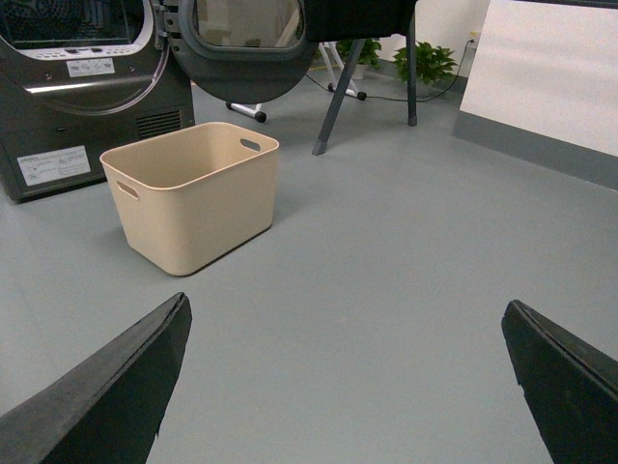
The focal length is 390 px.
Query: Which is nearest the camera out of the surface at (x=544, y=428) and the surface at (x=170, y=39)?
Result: The surface at (x=544, y=428).
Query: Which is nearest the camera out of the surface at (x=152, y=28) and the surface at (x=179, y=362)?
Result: The surface at (x=179, y=362).
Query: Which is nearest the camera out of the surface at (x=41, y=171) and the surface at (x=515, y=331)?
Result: The surface at (x=515, y=331).
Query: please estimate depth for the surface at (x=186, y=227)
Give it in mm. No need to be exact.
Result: 848 mm.
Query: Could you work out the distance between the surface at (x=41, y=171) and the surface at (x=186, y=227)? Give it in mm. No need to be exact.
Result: 608 mm.
